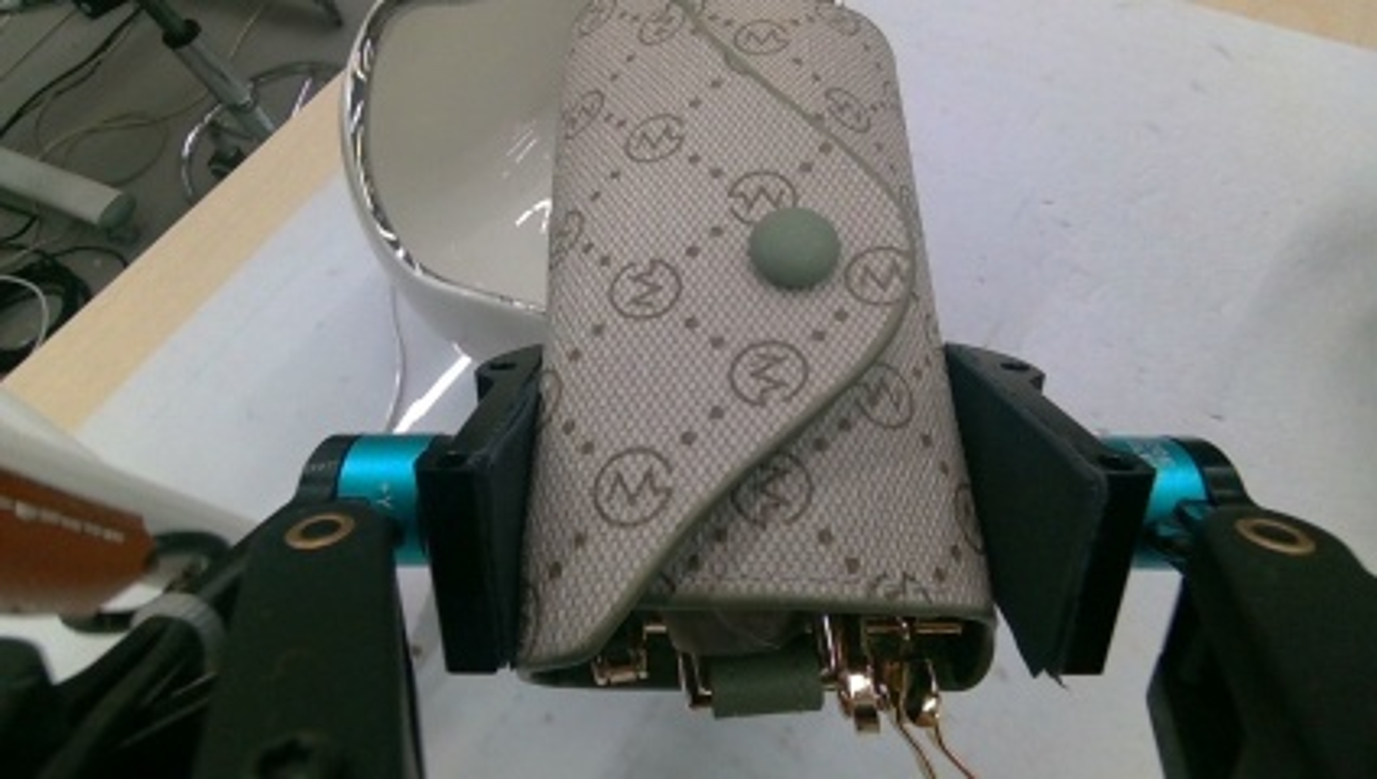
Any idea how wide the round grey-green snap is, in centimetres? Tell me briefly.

Looks like 1.2 cm.

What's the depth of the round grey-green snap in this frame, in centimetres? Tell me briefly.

Depth: 8.9 cm.

